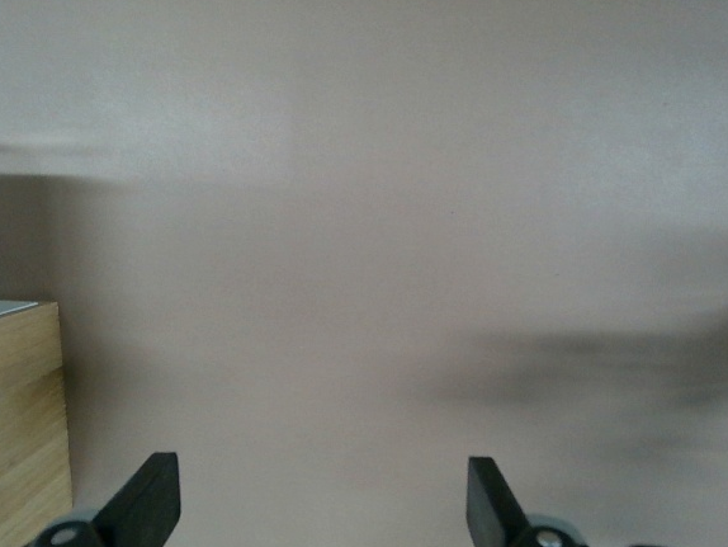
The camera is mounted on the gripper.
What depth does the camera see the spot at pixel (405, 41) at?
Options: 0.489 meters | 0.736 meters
0.489 meters
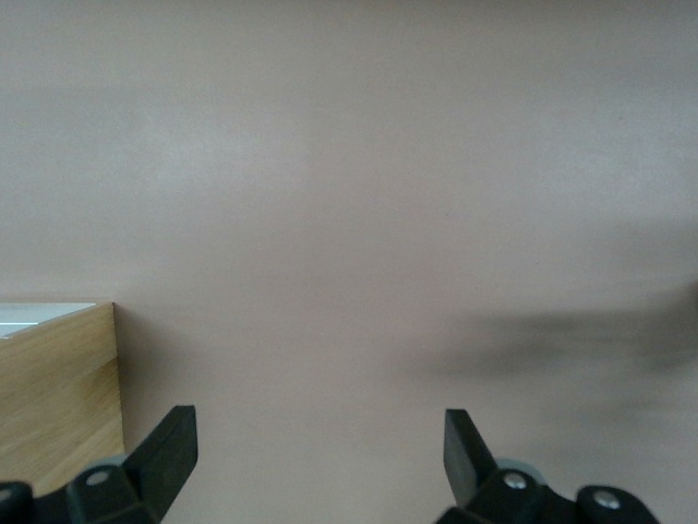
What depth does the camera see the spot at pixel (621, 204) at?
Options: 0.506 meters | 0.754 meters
0.506 meters
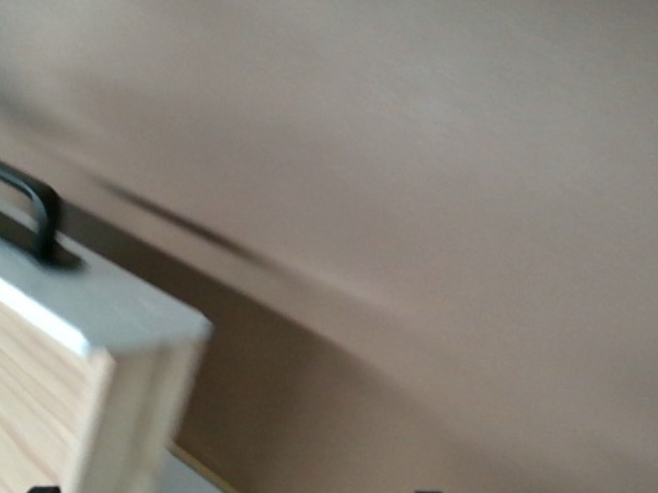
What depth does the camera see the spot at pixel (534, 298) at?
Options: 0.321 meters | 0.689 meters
0.321 meters
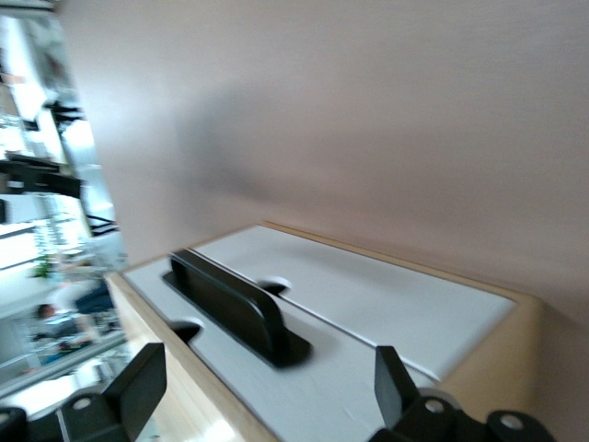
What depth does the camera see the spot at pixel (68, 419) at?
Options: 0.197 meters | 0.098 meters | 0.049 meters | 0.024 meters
0.098 meters
